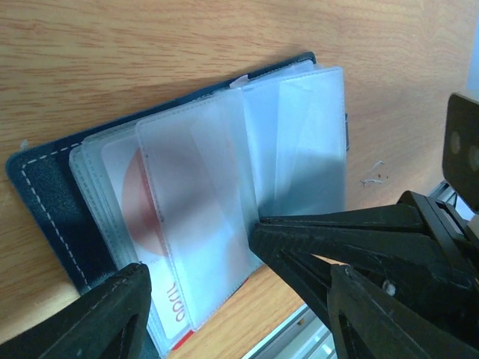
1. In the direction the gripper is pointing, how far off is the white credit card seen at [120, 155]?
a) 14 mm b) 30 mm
a
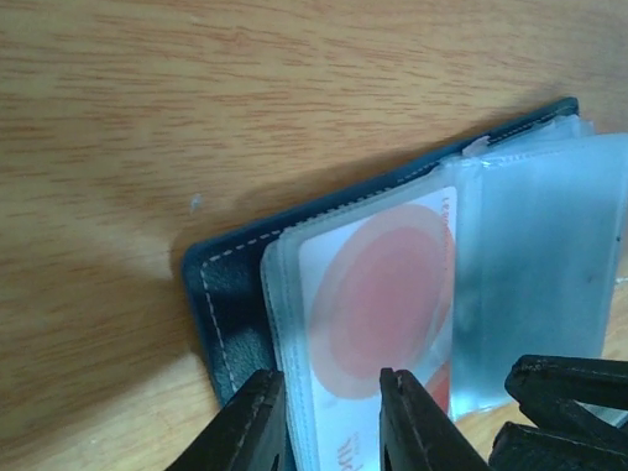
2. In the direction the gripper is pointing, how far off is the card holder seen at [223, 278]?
13 mm.
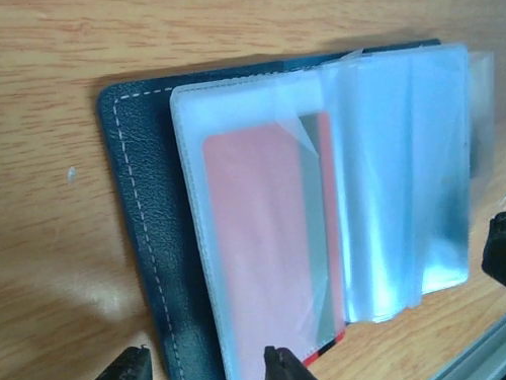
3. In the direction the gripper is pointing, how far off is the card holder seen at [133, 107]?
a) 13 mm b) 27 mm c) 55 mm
b
